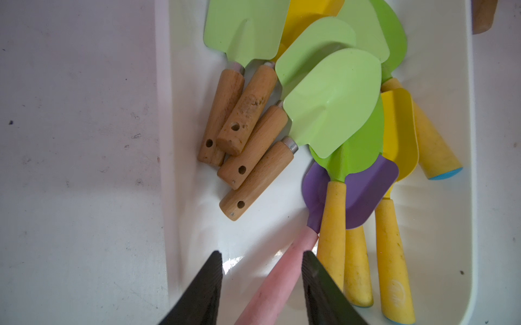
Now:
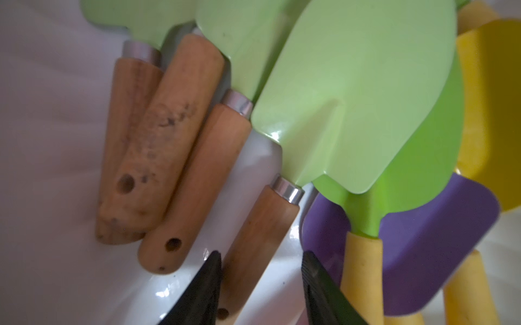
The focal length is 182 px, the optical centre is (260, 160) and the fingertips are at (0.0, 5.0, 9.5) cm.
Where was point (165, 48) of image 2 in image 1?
[247, 68]
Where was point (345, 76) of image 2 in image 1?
[330, 96]
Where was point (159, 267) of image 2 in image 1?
[232, 180]
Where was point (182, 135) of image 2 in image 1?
[258, 111]
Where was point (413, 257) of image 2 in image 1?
[361, 198]
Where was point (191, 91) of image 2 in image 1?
[264, 92]
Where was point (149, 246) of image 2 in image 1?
[229, 167]
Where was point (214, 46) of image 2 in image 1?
[275, 73]
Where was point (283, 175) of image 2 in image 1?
[290, 137]
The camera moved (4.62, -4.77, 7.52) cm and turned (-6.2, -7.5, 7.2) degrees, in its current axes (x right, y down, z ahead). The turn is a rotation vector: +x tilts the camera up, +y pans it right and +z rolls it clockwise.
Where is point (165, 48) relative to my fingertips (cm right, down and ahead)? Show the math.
Same point in image 1: (247, 68)
Lens distortion: small
Corrected for the turn = (247, 68) rotated by (6.2, 7.5, -7.2) degrees = (257, 43)
Shift in x = 257 - 165 = 92 px
Pixels from centre = 257 - 260 = -3 px
Depth = (focal length * move right - pixels from centre * move ahead) / shift = (182 * 4.62 - (-3) * 7.52) / 92 = (840.84 - (-22.56)) / 92 = 863.4 / 92 = 9.4 cm
Right of the camera: about -4.9 cm
Down from the camera: about -5.4 cm
Offset = (right, down, depth) - fingertips = (-4.9, -5.4, 9.4) - (0.0, 5.0, 9.5) = (-4.9, -10.4, -0.1) cm
Would closing now pinch that exact spot? no
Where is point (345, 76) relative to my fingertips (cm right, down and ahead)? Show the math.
Same point in image 1: (330, 96)
Lens distortion: small, but non-square pixels can throw off triangulation
Depth: about 8.2 cm
Right of the camera: about 3.8 cm
Down from the camera: about -3.6 cm
Offset = (right, down, depth) - fingertips = (3.8, -3.6, 8.2) - (0.0, 5.0, 9.5) = (3.8, -8.6, -1.3) cm
Would closing now pinch that exact spot? no
